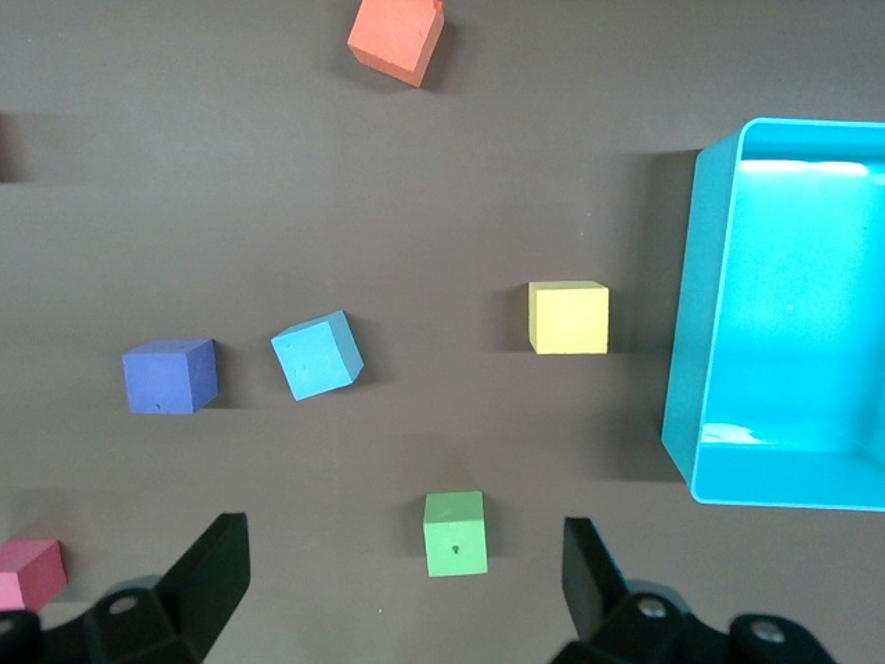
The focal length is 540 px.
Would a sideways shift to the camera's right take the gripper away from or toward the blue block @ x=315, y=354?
away from
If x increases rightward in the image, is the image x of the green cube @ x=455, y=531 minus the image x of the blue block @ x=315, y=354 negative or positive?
positive
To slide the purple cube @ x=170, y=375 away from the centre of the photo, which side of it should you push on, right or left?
right
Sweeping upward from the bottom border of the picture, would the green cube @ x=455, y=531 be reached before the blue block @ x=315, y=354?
yes
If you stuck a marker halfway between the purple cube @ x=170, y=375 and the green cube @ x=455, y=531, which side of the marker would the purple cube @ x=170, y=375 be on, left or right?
left
